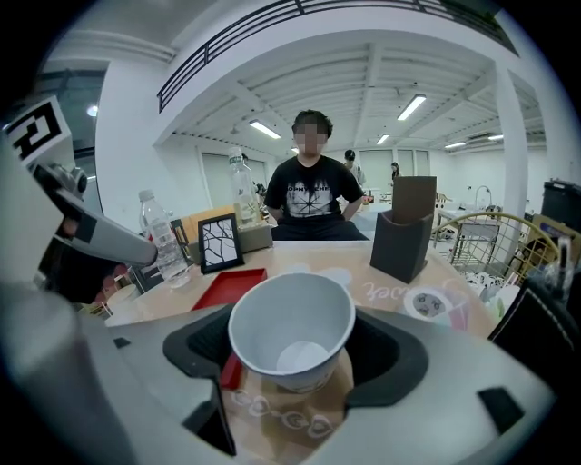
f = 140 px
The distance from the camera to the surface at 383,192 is 184.6 inches.
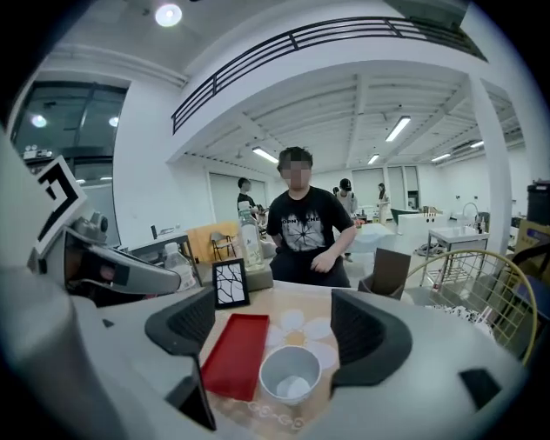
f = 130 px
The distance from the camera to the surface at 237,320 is 11.0 inches.
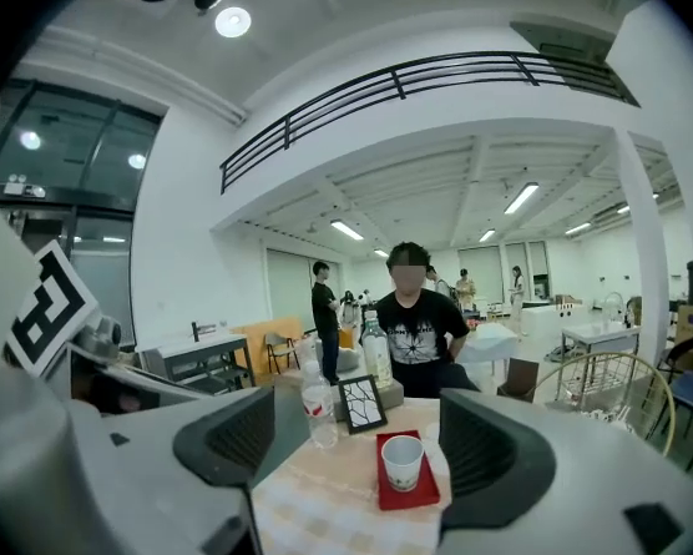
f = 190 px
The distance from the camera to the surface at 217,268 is 105.8 inches.
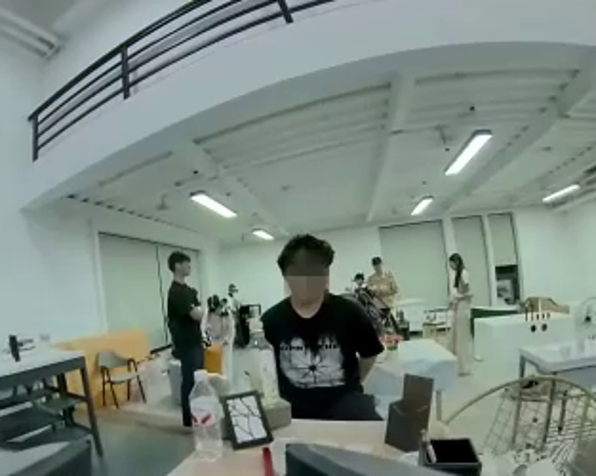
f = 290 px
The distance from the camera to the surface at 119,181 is 115.2 inches.
